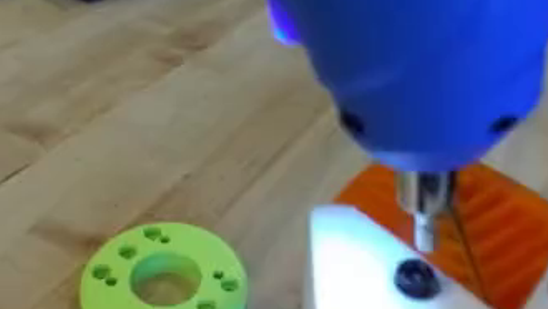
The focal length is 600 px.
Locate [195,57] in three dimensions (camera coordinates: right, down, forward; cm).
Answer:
(-7.3, -9.0, 55.8)

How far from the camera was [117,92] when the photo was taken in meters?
0.500

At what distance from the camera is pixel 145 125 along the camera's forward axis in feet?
1.535

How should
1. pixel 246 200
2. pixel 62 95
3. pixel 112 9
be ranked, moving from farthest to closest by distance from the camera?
pixel 112 9, pixel 62 95, pixel 246 200

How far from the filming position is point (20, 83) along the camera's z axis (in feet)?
1.618

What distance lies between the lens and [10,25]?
56.3cm

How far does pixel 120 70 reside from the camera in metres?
0.526

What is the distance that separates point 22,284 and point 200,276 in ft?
0.324

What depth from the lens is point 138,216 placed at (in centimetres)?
39.1

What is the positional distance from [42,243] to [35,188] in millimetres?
50

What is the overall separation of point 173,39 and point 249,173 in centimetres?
20.4

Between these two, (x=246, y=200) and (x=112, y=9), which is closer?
(x=246, y=200)

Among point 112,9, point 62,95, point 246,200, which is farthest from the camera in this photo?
point 112,9

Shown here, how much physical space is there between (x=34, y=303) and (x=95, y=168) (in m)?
0.115

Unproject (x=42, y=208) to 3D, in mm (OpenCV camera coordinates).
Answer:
(-147, 34, 389)

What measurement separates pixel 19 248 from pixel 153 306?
92 millimetres

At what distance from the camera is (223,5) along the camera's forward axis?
65.1cm

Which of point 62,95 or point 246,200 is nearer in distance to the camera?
point 246,200

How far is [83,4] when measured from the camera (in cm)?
61.7

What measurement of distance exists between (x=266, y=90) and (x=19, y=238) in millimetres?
241

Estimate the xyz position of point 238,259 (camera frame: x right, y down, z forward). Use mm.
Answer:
(-20, 60, 347)

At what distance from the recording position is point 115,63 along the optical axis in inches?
20.94
